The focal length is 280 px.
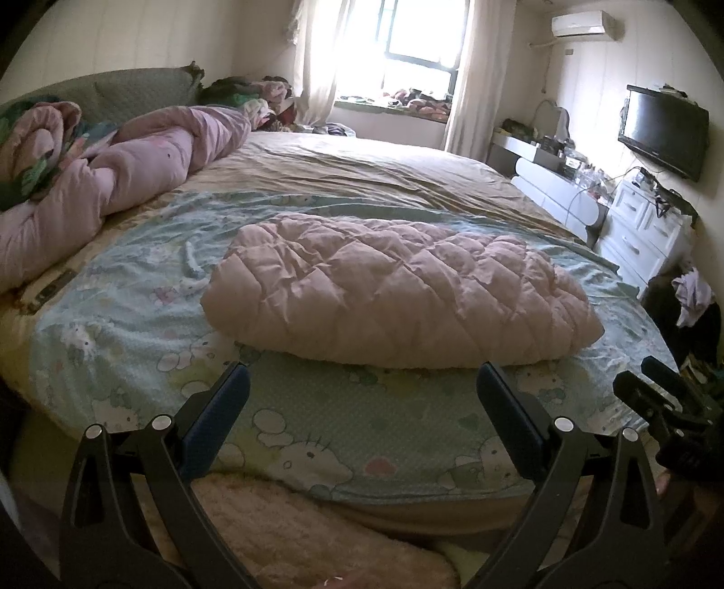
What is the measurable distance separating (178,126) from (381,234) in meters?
0.95

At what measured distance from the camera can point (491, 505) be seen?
0.22 metres

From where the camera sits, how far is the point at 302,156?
1130mm

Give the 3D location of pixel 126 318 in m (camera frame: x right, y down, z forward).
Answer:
(-0.371, 0.046, 0.321)

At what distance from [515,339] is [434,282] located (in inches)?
5.11

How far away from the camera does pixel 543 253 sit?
468 mm

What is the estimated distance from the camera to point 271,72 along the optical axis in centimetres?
211.4

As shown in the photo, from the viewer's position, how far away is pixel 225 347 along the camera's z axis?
0.31 meters

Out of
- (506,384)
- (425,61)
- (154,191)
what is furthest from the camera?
(425,61)

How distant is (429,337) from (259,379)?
19.4 cm

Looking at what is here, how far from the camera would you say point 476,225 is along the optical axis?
0.74 m

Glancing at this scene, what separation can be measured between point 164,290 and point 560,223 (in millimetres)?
1323

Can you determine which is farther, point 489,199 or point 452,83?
point 452,83

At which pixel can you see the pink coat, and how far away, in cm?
(398, 295), 28.7 cm

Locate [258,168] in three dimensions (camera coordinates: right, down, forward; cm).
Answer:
(-39.9, -46.7, 95.7)

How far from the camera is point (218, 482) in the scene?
19.3 cm

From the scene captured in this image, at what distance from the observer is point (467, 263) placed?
1.180 feet

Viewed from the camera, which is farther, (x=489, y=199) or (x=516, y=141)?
(x=516, y=141)
